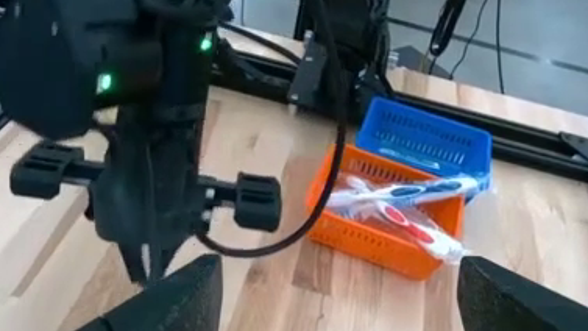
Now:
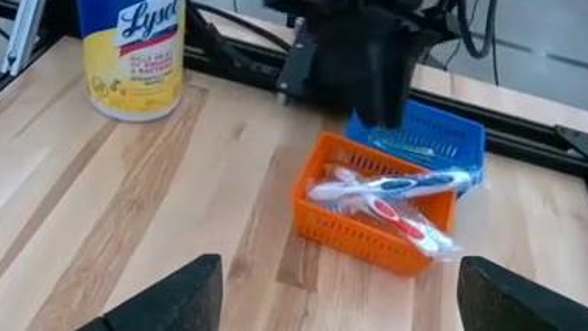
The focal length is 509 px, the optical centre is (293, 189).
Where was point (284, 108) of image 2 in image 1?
[295, 119]
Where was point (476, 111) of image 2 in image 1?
[482, 119]
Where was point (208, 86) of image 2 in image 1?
[221, 99]
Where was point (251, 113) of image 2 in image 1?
[264, 124]
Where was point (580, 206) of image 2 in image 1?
[587, 211]
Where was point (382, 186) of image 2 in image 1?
[392, 193]
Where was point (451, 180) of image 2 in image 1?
[459, 186]
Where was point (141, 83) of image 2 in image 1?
hidden
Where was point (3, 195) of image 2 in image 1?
[30, 206]
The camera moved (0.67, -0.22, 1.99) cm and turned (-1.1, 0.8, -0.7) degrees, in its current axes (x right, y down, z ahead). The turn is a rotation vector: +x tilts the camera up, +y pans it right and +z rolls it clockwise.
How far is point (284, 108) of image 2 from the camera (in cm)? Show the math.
In image 1: (295, 119)
Lens distortion: small
With the camera's turn undone = (295, 119) rotated by (1.1, -0.8, 0.7) degrees = (289, 109)
Shift in x = 289 - 284 = 5 px, too small to triangulate
Depth ≈ 64.8 cm
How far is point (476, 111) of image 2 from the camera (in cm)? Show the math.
In image 1: (482, 119)
Lens distortion: small
With the camera's turn undone = (482, 119) rotated by (1.1, -0.8, 0.7) degrees = (475, 112)
Shift in x = 475 - 476 = -1 px, too small to triangulate
Depth ≈ 69.9 cm
